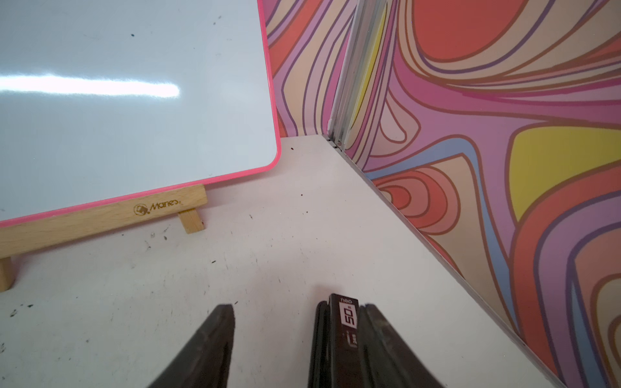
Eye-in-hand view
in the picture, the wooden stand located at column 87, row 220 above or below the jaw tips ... Above
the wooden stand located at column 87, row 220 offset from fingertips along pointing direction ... 0.08 meters
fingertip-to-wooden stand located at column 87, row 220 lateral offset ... Left: 0.17 meters
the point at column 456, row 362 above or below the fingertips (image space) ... Below
